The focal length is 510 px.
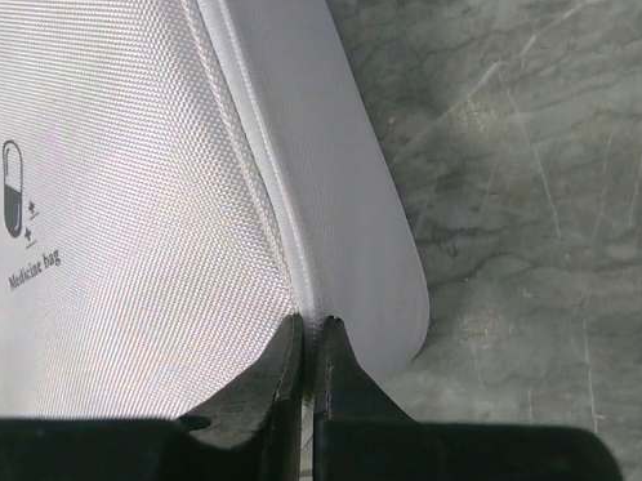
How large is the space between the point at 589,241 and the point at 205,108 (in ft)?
0.455

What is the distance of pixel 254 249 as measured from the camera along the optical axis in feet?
0.482

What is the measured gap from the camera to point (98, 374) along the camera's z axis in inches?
7.67

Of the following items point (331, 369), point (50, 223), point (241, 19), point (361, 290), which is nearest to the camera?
point (331, 369)

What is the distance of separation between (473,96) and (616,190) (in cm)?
6.2

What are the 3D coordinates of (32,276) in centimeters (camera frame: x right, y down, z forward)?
(-12.0, 1.5, 21.2)

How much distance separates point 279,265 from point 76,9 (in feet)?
0.362

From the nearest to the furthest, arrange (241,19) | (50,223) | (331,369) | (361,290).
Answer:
(331,369) < (241,19) < (361,290) < (50,223)

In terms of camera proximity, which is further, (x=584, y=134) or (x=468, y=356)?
(x=468, y=356)

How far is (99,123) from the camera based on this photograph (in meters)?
0.173

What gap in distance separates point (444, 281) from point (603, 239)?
6.2 centimetres

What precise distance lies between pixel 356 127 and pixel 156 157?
0.240 feet

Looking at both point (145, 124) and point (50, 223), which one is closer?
point (145, 124)

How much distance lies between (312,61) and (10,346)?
0.616ft

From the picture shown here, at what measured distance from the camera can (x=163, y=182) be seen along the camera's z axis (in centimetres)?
16.1

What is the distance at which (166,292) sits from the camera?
0.168 meters

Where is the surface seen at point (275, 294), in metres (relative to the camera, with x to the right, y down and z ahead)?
(-0.013, 0.016, 0.146)

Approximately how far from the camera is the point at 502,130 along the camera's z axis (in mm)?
191

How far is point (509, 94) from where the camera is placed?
7.39 inches

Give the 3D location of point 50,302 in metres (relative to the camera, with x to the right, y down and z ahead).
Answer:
(-0.110, 0.025, 0.207)

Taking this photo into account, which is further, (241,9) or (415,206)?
(415,206)

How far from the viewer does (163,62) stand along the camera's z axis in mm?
153

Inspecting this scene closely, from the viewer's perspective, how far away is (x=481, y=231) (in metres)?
0.199
